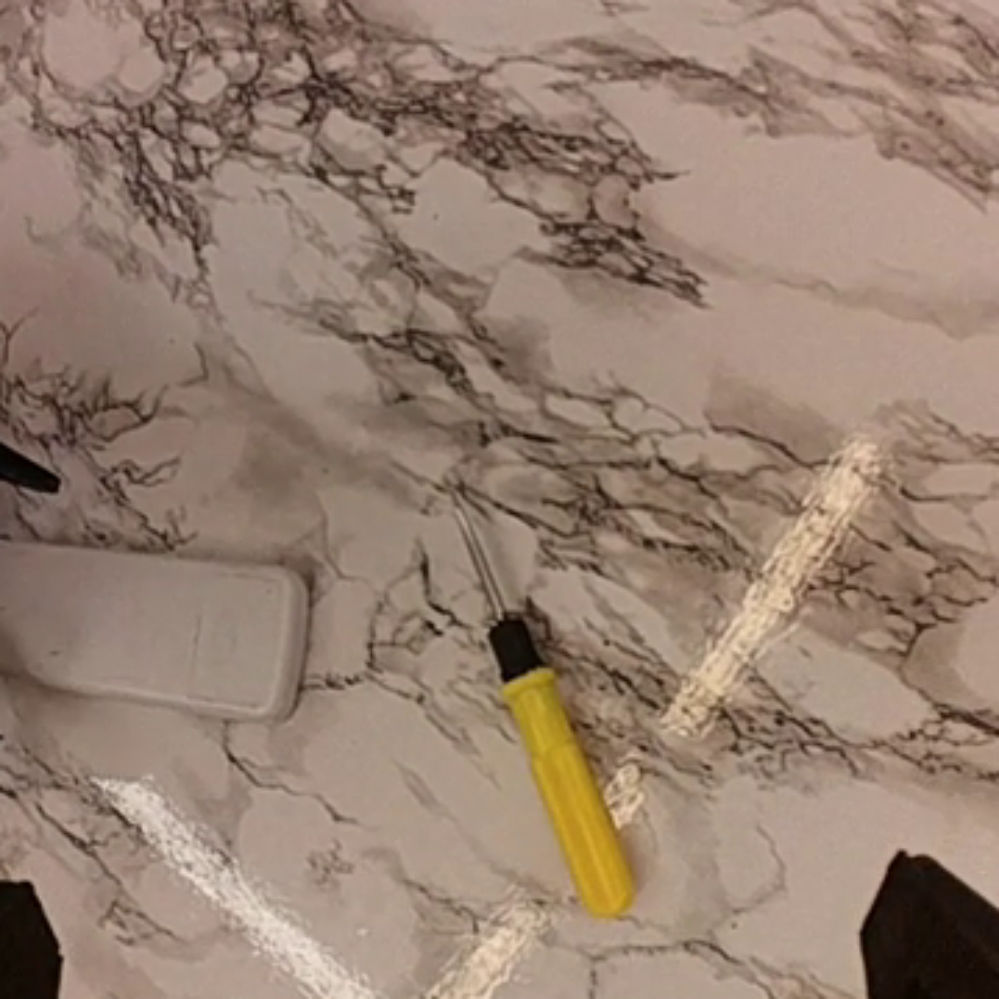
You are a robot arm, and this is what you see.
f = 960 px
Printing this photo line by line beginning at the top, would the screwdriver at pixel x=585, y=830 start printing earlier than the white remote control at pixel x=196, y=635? no
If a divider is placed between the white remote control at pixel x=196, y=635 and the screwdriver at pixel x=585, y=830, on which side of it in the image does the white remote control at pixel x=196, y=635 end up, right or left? left
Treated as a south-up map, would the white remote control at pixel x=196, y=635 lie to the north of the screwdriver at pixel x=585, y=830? no
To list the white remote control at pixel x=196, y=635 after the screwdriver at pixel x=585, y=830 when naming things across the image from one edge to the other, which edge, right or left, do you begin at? right
